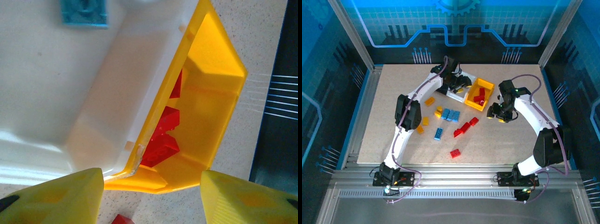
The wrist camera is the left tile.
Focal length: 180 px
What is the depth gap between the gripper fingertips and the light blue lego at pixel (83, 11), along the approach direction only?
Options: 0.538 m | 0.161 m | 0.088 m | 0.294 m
0.088 m
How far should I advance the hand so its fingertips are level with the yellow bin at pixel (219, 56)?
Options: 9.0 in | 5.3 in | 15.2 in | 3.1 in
5.3 in
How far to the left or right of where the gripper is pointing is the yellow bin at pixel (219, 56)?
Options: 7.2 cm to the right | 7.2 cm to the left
7.2 cm to the right
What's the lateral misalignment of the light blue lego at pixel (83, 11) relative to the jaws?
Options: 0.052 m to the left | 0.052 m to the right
0.052 m to the left
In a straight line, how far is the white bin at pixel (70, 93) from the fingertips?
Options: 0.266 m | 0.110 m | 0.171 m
0.110 m
